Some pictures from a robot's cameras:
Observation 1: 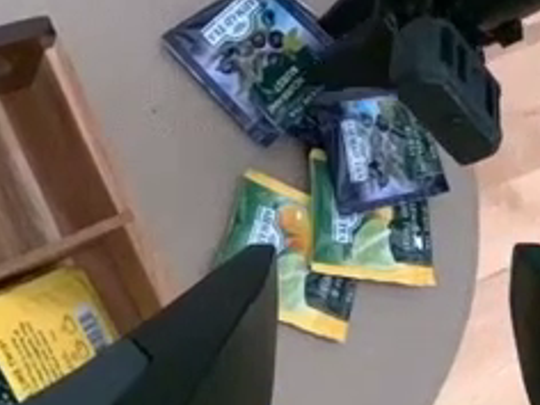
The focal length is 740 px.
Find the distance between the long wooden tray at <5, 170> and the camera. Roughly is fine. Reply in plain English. The long wooden tray at <5, 170> is at a depth of 32 centimeters.
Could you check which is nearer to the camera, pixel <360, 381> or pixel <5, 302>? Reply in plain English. Pixel <360, 381> and pixel <5, 302> differ in depth, and the closer of them is pixel <5, 302>.
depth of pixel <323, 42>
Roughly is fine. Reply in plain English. Along the camera's viewing axis, pixel <323, 42> is 38 centimeters out.
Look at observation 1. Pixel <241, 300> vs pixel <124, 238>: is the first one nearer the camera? Yes
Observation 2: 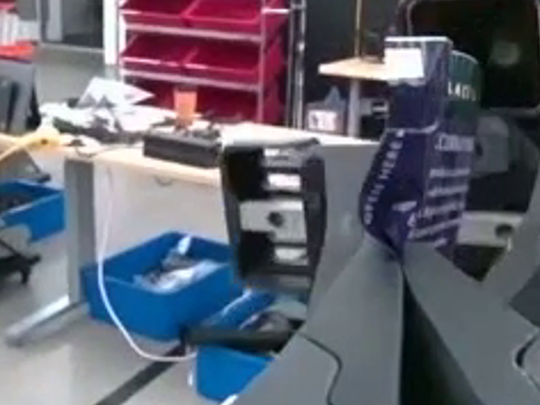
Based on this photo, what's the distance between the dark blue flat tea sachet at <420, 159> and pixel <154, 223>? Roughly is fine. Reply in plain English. A string stretched from the dark blue flat tea sachet at <420, 159> to pixel <154, 223> would measure 364 centimeters.
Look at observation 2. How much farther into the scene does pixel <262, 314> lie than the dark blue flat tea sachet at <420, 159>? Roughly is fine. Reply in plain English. Along the optical axis, pixel <262, 314> is offset behind the dark blue flat tea sachet at <420, 159> by 256 centimeters.
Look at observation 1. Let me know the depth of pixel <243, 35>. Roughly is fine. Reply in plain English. Seen from the camera, pixel <243, 35> lies at a depth of 38 centimeters.
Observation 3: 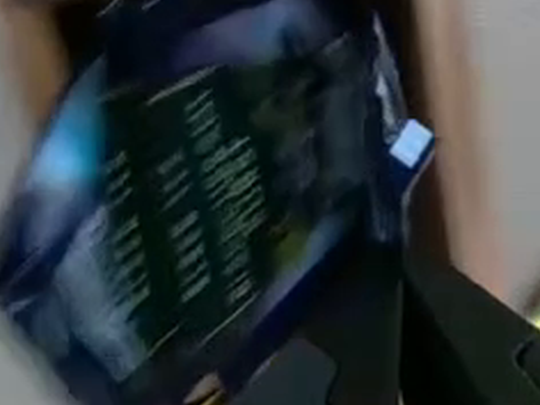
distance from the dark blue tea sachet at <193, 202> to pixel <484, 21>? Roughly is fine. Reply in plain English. Between the dark blue tea sachet at <193, 202> and pixel <484, 21>, the distance is 10 centimeters.
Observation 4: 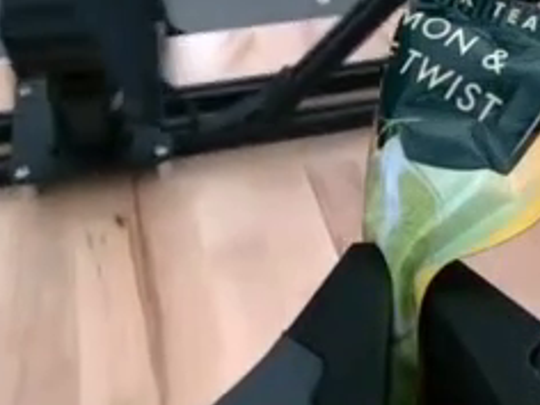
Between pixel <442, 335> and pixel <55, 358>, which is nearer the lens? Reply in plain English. Between pixel <442, 335> and pixel <55, 358>, the nearer to the camera turns out to be pixel <442, 335>.
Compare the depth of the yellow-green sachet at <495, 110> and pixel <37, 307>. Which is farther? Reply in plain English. Measured from the camera, the farther of the yellow-green sachet at <495, 110> and pixel <37, 307> is pixel <37, 307>.
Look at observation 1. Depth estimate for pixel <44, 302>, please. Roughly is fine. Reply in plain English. The distance between the lens and pixel <44, 302> is 29 centimeters.
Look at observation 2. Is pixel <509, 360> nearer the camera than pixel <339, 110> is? Yes
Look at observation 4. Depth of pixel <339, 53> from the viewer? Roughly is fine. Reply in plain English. Pixel <339, 53> has a depth from the camera of 59 centimeters.
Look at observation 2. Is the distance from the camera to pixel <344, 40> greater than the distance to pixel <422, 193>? Yes
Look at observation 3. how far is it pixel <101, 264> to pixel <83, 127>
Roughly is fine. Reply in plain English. From pixel <101, 264> to pixel <83, 127> it is 2 centimeters.
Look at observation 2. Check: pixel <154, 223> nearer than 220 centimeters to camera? No
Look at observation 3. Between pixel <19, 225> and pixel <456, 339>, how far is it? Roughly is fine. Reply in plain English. distance from pixel <456, 339> to pixel <19, 225> is roughly 6 centimeters
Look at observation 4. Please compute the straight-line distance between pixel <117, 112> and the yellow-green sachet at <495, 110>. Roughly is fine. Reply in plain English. The distance from pixel <117, 112> to the yellow-green sachet at <495, 110> is 53 centimeters.
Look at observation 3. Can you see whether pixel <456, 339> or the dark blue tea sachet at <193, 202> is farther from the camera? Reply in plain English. Between the dark blue tea sachet at <193, 202> and pixel <456, 339>, the one that lies farther from the camera is the dark blue tea sachet at <193, 202>.
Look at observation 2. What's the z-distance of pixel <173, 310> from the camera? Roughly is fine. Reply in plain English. Judging by eye, pixel <173, 310> is 275 centimeters from the camera.
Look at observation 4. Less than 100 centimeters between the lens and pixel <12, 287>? Yes
